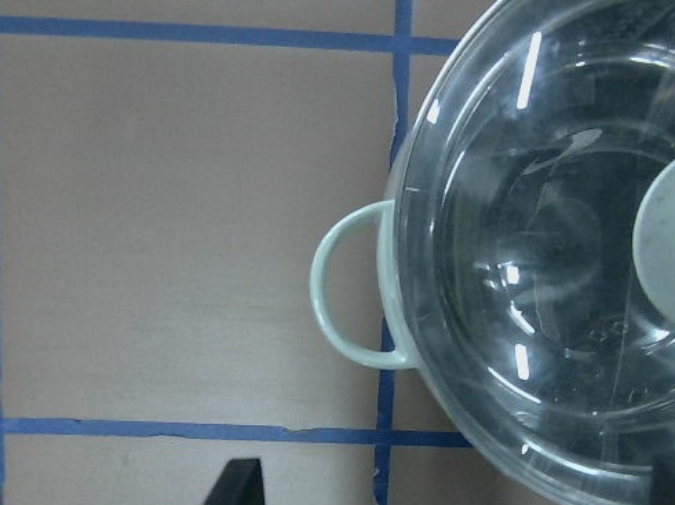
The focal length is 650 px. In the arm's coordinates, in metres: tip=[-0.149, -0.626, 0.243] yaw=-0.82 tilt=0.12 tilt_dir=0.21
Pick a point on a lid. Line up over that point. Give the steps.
Lid: at (595, 348)
Where the gripper would land: (426, 389)
Gap right in the image ≈ 0.097 m
Gap up in the image ≈ 0.004 m
Image right, in the arm's axes = (cos(yaw), sin(yaw)) = (cos(-0.82), sin(-0.82)) = (0.682, -0.731)
Image up, in the arm's axes = (-sin(yaw), cos(yaw)) = (0.731, 0.682)
Move = gap right * image right + gap up * image up = 0.097 * (0.682, -0.731) + 0.004 * (0.731, 0.682) = (0.069, -0.068) m
Goal = tip + move = (-0.149, -0.626) + (0.069, -0.068) = (-0.080, -0.694) m
Length of the move = sqrt(0.069^2 + (-0.068)^2) = 0.097 m
Lined up before the move (within 0.02 m)? 0.097 >= 0.02, so no
